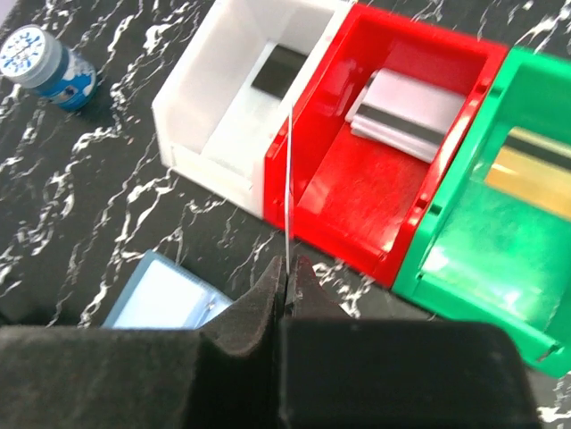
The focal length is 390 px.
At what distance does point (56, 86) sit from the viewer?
0.438 m

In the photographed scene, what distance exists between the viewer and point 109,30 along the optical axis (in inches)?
19.41

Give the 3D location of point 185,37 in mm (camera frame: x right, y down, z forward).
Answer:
(-114, -202, 450)

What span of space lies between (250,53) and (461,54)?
21.0cm

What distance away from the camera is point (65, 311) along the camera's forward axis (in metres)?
0.412

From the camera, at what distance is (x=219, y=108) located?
1.294 ft

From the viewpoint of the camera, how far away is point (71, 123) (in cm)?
47.4

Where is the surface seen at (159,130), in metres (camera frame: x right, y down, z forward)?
(-0.112, -0.075, 0.353)

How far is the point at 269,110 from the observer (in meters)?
0.388

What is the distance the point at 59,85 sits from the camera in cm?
43.9

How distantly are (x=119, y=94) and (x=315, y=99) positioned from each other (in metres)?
0.275

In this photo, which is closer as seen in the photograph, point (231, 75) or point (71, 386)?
point (71, 386)

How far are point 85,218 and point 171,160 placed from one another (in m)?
0.142

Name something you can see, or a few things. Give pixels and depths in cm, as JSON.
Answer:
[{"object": "green bin", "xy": [484, 305], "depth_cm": 25.0}, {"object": "red bin", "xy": [332, 236], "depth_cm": 29.6}, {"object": "white bin", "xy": [199, 134], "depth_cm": 38.7}]

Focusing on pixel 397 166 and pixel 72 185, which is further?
pixel 72 185

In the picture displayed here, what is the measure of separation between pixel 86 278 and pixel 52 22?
0.357 m

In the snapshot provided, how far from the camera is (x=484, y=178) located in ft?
1.001
